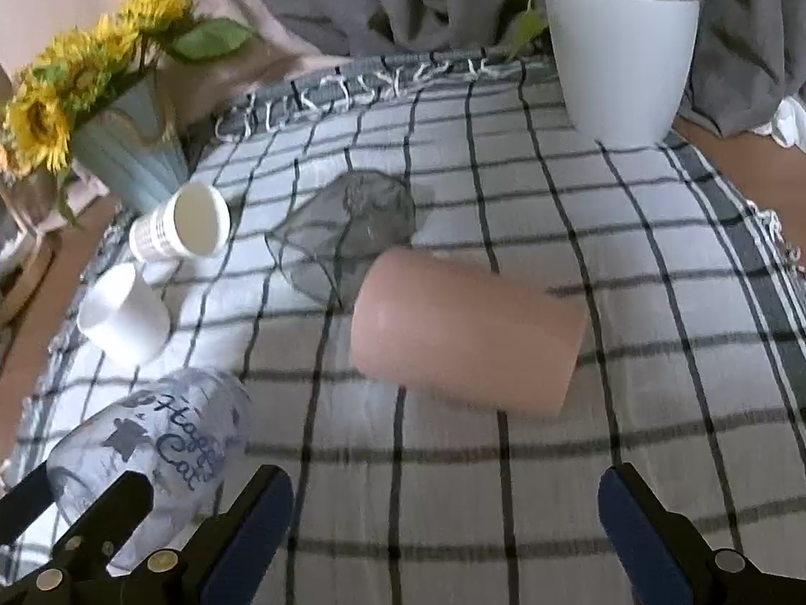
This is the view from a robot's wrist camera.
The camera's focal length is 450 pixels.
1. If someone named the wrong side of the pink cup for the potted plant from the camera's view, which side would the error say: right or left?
left
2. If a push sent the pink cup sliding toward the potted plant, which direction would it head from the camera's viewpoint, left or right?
right
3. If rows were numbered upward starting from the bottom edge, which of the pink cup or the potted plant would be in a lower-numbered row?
the pink cup
